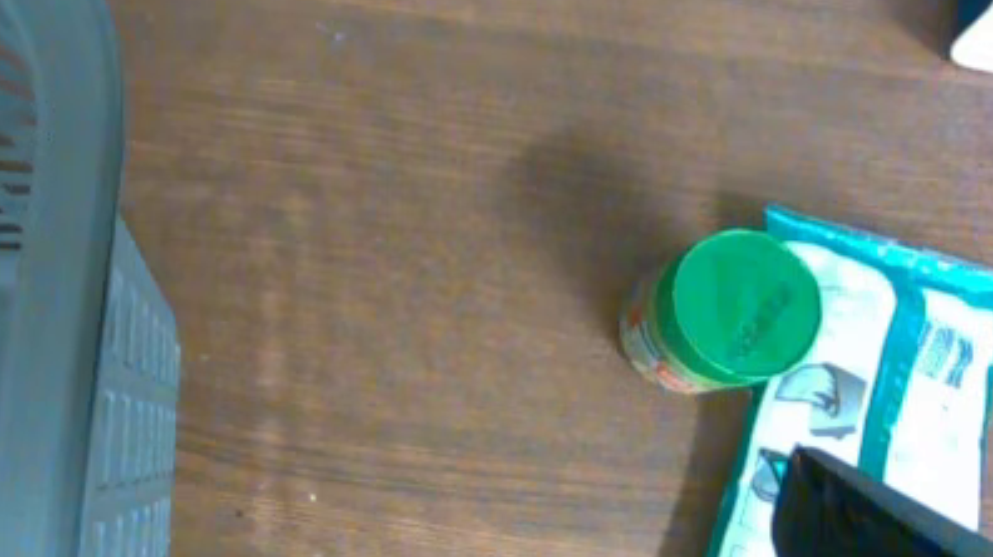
The axial distance from the jaws to the jar is 22.9 cm.
Aligning the TCP with the jar requires a shift to the right.
